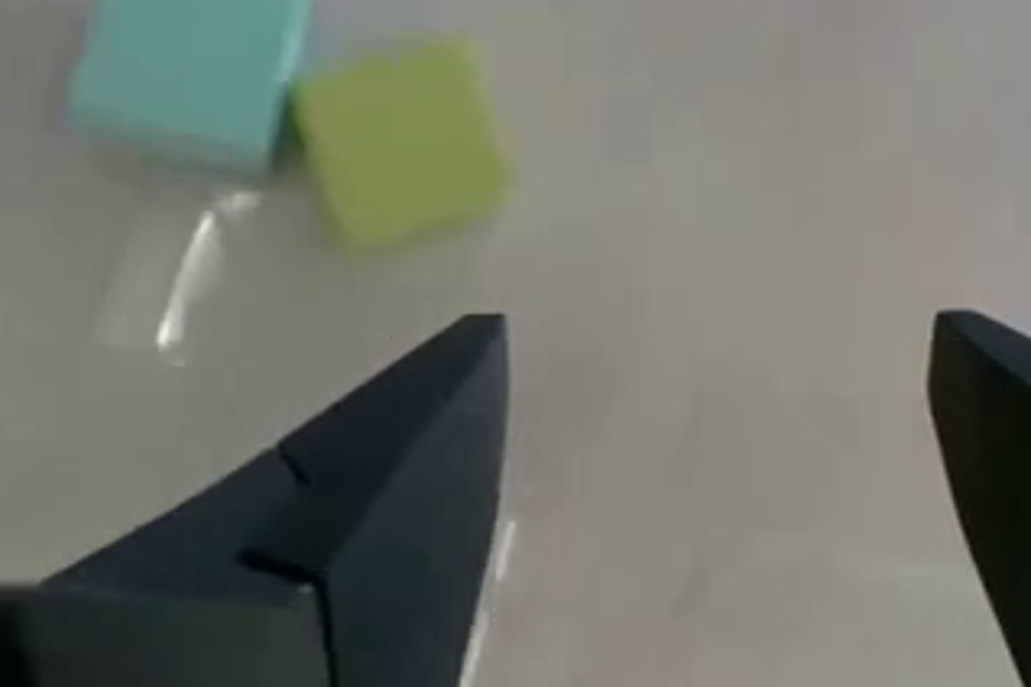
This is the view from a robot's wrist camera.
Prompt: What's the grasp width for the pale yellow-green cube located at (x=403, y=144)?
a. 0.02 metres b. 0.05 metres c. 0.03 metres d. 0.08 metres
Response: c

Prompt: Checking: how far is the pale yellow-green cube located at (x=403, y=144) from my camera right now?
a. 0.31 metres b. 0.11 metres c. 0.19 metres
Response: c

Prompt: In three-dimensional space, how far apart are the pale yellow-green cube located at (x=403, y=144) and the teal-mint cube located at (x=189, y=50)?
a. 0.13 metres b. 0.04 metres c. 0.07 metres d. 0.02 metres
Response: b

